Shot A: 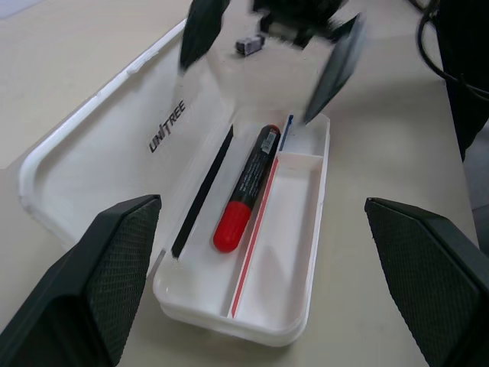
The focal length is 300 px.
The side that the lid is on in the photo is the left.
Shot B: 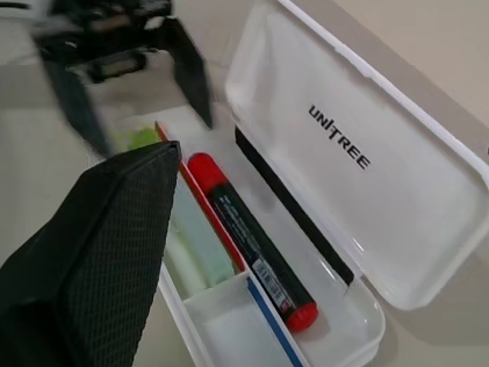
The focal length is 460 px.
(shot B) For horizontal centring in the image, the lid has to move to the left.
